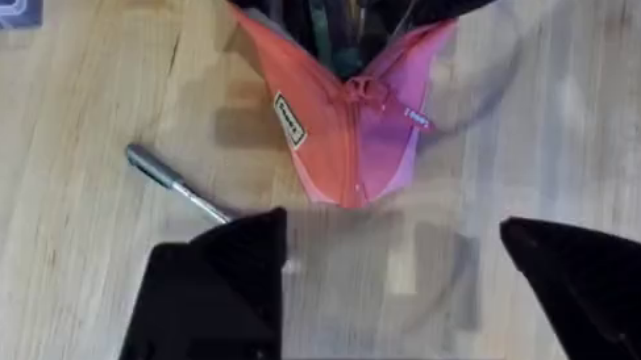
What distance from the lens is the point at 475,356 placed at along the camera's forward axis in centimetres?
33.7

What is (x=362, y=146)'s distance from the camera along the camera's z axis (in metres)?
0.277

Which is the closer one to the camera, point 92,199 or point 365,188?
point 365,188

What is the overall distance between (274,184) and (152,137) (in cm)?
9.9

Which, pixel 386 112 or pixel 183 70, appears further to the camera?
pixel 183 70

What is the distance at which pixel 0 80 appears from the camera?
0.353 meters

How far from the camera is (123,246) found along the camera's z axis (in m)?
0.336

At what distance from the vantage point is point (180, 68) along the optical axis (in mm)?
363

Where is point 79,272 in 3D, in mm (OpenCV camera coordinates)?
(-173, 66, 330)

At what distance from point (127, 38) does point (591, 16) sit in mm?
359

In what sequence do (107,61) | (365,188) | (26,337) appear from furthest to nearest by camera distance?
(107,61)
(26,337)
(365,188)

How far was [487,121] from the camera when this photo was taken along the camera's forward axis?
0.370 metres

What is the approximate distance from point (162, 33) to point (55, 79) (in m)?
0.088

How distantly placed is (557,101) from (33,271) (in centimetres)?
40.5

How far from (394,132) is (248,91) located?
0.419ft

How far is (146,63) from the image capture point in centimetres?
36.2

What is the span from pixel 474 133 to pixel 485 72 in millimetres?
49

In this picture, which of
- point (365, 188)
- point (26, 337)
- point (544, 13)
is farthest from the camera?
point (544, 13)

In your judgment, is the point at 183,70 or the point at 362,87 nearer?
the point at 362,87

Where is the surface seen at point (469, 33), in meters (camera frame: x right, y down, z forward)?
(0.114, -0.112, 0.382)

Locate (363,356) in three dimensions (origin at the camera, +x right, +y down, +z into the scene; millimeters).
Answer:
(30, 123, 333)

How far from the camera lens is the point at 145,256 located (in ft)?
1.100

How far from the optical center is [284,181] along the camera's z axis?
352mm
